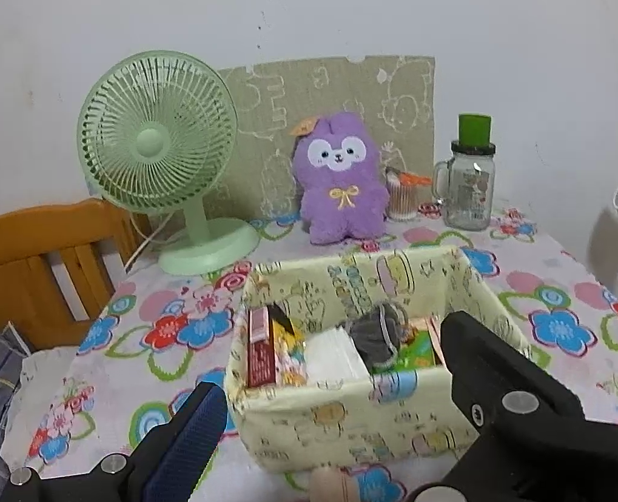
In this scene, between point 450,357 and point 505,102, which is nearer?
point 450,357

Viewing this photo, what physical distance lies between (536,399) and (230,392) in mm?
180

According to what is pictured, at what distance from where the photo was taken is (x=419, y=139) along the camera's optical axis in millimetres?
643

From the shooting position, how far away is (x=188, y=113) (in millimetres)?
414

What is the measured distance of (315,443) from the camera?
0.721ft

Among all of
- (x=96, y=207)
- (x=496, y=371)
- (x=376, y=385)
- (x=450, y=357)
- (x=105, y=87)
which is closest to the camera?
(x=496, y=371)

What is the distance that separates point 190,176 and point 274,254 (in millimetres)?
180

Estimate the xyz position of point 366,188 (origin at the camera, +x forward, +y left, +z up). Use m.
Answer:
(0.559, -0.086, 0.095)

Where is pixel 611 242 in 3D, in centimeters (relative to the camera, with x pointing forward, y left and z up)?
(73.2, -77.1, 4.1)

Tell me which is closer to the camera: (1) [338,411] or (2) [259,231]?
(1) [338,411]

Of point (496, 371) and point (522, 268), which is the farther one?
point (522, 268)

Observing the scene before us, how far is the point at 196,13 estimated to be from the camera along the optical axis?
1.736 ft

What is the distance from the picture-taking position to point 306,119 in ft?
2.06

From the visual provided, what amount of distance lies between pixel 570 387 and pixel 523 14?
654mm

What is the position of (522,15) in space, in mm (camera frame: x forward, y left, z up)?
(517, -375, 462)

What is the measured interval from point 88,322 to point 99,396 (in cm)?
53.8

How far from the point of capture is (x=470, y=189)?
21.19 inches

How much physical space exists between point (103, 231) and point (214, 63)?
377 mm

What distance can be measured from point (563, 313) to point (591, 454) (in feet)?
1.33

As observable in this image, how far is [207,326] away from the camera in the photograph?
428 mm

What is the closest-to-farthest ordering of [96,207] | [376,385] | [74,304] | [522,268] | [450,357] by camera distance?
[450,357] → [376,385] → [522,268] → [96,207] → [74,304]

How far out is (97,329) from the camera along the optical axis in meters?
0.45

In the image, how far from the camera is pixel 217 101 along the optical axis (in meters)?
0.42
